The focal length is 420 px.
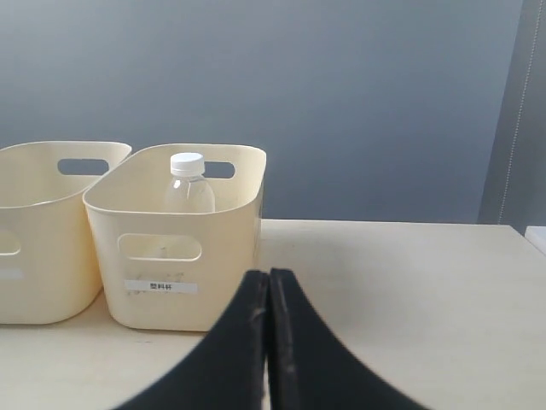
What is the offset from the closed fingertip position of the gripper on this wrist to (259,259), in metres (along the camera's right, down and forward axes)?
(-0.016, 0.069, 0.469)

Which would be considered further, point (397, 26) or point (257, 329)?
point (397, 26)

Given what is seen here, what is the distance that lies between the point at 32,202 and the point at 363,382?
2.158 feet

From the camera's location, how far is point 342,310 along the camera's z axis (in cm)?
48.2

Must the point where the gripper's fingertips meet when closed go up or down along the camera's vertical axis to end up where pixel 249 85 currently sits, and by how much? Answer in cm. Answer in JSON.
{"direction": "up", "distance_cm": 26.6}

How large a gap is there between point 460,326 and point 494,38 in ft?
2.47

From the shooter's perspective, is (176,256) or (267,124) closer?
(176,256)

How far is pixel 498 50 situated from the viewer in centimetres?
96.5

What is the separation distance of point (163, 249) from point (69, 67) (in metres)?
0.58

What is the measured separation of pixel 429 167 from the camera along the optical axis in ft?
3.50

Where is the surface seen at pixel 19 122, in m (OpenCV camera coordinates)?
(-0.596, -0.152, 1.003)

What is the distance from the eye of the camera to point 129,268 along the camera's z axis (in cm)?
41.1

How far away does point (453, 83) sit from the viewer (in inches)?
38.97

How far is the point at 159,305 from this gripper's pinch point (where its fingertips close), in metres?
0.34

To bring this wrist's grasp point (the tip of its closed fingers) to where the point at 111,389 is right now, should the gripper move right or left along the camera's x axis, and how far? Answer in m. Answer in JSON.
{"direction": "left", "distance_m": 0.141}

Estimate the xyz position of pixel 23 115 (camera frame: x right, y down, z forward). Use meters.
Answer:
(-0.583, -0.167, 0.997)

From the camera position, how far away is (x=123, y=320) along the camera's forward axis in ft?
1.46

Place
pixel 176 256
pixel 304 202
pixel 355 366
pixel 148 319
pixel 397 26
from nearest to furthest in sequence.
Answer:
pixel 355 366 < pixel 148 319 < pixel 176 256 < pixel 397 26 < pixel 304 202

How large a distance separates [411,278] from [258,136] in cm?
57.5

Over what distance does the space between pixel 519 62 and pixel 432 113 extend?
0.21 meters

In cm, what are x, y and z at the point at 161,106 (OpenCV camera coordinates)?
(-25.8, -18.9, 99.0)

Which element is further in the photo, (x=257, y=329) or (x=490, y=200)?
(x=490, y=200)

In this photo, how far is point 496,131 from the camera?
3.400ft

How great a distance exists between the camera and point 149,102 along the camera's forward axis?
987 mm

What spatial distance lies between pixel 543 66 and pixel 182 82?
0.79m

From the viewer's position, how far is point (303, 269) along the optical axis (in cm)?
56.4

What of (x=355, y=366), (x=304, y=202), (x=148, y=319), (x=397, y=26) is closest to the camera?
(x=355, y=366)
